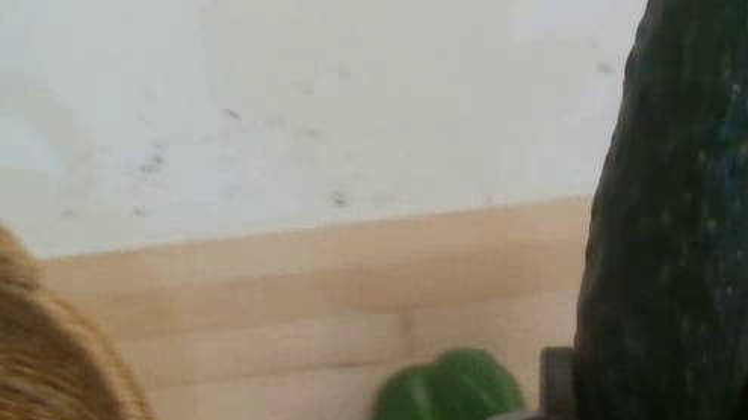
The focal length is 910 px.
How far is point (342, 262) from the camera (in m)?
0.44
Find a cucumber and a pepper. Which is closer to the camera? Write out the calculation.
Cucumber: at (726, 213), depth ≈ 14.6 cm
Pepper: at (446, 401), depth ≈ 36.8 cm
Compare the depths: 14.6 < 36.8
Closer to the camera: cucumber
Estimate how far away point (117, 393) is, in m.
0.35
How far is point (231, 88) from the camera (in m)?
0.47
